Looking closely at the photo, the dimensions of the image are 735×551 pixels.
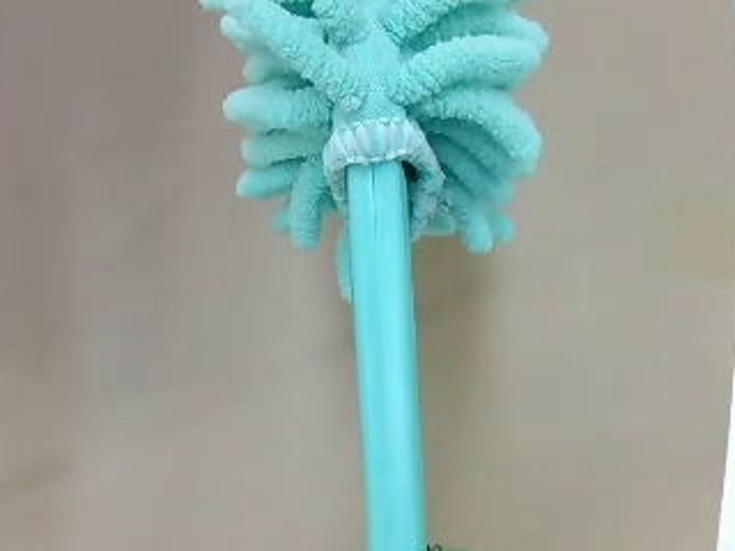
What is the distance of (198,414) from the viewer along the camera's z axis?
372mm

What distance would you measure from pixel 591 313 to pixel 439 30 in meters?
0.26

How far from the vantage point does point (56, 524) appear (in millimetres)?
363

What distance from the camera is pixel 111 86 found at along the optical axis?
412 mm

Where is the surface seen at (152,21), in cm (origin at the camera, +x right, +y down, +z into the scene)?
(-11.2, -13.6, 42.0)

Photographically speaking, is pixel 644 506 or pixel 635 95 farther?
pixel 635 95

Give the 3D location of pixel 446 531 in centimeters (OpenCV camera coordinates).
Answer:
(3.6, 11.3, 35.7)

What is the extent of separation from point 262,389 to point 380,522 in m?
0.25

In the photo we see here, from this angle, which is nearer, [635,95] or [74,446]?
[74,446]

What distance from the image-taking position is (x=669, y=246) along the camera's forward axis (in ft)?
1.26

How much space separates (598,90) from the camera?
1.319ft

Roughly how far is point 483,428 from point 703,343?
0.11m

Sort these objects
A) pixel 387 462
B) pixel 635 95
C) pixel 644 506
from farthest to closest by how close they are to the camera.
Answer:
pixel 635 95 > pixel 644 506 > pixel 387 462

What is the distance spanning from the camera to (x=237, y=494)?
14.31 inches

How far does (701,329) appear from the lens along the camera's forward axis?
374mm

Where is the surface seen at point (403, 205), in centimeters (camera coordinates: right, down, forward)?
(0.6, -1.2, 13.8)

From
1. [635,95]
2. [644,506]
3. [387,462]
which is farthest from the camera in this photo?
[635,95]

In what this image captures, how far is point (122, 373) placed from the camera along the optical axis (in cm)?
37.8

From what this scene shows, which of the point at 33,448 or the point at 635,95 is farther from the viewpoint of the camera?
the point at 635,95

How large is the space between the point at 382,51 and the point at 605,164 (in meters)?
0.28

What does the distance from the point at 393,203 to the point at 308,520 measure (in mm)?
256

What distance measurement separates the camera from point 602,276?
381 mm

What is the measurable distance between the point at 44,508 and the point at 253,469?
0.10m
